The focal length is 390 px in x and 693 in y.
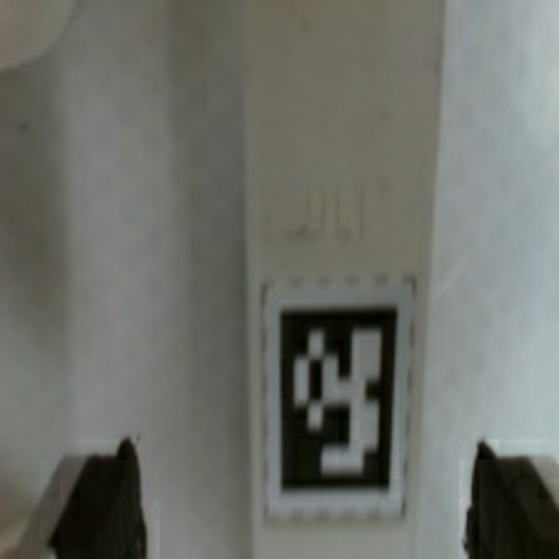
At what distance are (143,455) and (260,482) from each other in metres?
0.05

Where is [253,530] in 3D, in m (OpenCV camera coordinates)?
(-0.006, 0.028, 0.077)

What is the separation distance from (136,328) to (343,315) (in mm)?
62

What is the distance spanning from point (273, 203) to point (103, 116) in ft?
0.18

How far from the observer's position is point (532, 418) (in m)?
0.11

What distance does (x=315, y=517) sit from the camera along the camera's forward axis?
75 mm

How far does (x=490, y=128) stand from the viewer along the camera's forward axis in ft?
0.31

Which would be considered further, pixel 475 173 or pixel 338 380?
pixel 475 173

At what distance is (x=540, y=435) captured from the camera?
4.30 inches

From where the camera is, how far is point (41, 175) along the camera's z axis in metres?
0.10

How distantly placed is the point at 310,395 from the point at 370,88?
0.03 meters

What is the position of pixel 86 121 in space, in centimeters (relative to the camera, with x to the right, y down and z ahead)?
(-4.8, -2.1, 9.6)

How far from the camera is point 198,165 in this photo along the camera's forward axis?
0.10 meters

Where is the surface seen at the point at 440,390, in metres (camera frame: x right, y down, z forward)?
(0.043, 0.018, 0.107)

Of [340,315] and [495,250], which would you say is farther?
[495,250]

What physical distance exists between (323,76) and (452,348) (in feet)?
0.21

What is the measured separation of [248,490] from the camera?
0.372 feet

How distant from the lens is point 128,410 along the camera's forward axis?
10.9 centimetres

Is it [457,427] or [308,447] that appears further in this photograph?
[457,427]

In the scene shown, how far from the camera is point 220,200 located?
0.10 metres

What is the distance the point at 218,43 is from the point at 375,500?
6.6cm
